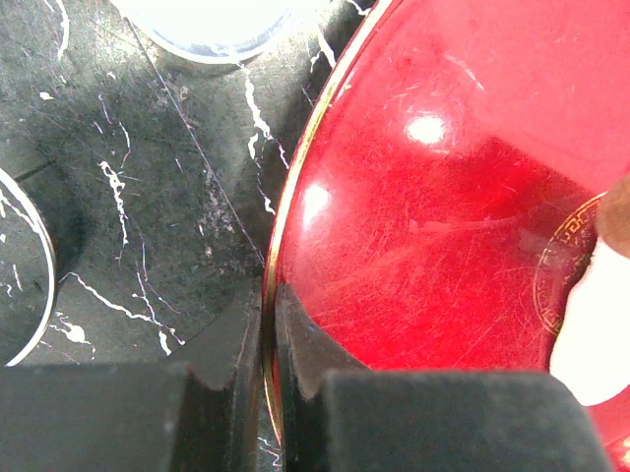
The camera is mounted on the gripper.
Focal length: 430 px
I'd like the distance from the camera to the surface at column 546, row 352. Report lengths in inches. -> ~7.7 inches
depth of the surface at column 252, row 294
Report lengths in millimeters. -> ~126 millimeters
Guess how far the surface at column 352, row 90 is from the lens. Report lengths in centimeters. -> ~13.3 centimeters
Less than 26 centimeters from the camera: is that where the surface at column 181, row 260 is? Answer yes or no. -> yes
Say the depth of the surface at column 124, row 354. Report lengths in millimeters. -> ~143 millimeters
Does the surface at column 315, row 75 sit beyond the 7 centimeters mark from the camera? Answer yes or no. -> yes
